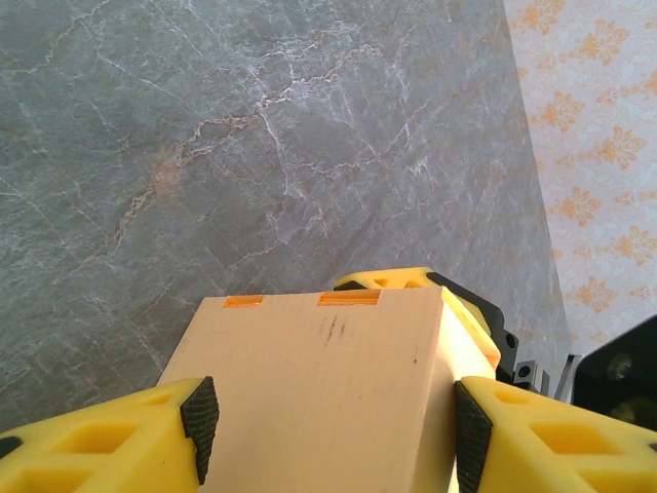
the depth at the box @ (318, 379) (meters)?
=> 0.100 m.
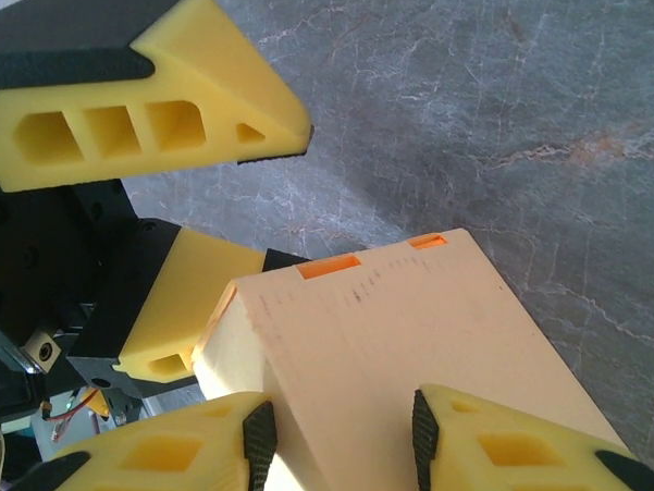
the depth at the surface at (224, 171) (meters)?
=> 0.277 m.
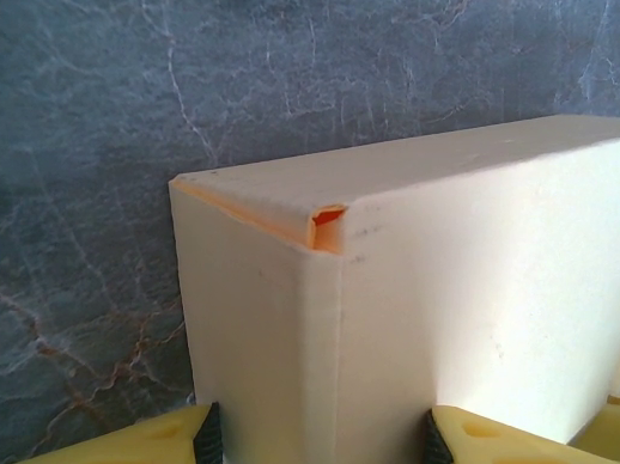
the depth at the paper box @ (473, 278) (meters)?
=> 0.085 m.
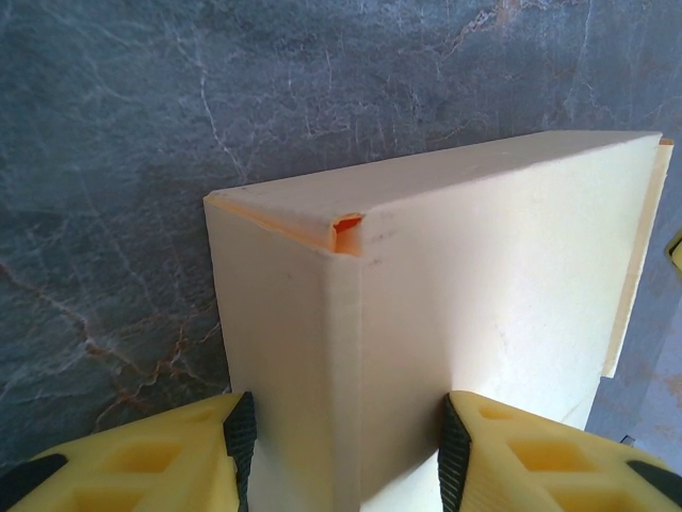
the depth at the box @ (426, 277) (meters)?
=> 0.074 m.
